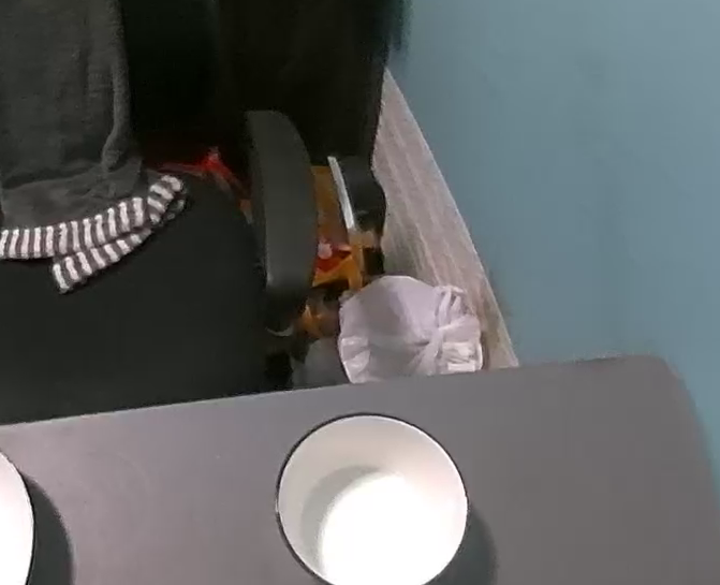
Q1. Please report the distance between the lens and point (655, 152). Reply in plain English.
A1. Relative to the camera, point (655, 152) sits at a depth of 51.0 centimetres.

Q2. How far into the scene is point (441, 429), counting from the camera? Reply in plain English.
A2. The estimated depth of point (441, 429) from the camera is 45.1 centimetres.

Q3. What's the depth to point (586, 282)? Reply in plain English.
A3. From the lens, point (586, 282) is about 65.0 centimetres away.

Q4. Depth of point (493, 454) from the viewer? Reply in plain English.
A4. The distance from the camera to point (493, 454) is 44.5 centimetres.

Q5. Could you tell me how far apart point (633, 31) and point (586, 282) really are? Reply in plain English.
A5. The 3D distance between point (633, 31) and point (586, 282) comes to 25.8 centimetres.

